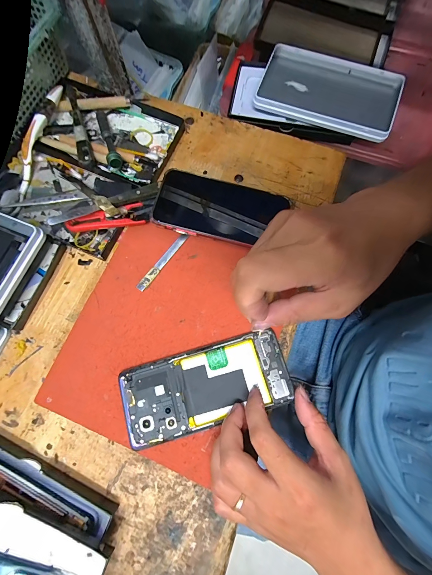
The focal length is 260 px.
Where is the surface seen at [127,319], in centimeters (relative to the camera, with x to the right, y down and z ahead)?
(-9.4, 3.4, 27.7)

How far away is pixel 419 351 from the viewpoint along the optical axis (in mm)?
252

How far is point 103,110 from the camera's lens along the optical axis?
1.100ft

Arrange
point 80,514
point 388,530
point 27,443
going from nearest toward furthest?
1. point 80,514
2. point 27,443
3. point 388,530

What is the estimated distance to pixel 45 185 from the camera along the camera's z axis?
0.315 m

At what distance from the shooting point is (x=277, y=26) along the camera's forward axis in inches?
15.06

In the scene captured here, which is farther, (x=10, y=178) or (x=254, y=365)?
(x=10, y=178)

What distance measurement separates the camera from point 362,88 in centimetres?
36.6

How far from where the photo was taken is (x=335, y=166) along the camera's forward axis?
1.066 ft

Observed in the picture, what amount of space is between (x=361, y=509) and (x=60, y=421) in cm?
27.6

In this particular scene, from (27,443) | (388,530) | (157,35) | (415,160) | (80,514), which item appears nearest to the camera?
(80,514)

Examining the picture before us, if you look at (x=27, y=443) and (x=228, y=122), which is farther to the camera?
(x=228, y=122)

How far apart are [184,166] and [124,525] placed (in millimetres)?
379

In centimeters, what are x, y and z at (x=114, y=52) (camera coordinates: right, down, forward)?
(-11.5, -26.7, 29.6)

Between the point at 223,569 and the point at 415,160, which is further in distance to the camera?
the point at 415,160

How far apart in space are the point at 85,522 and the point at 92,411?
0.284 feet

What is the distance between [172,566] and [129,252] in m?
0.298

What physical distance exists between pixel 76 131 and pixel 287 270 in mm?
316

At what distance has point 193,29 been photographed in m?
0.503

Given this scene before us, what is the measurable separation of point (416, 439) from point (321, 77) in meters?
0.463

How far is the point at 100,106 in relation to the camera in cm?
33.1

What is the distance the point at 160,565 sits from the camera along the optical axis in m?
0.227

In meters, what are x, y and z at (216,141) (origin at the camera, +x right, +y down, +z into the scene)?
(0.000, -0.188, 0.337)
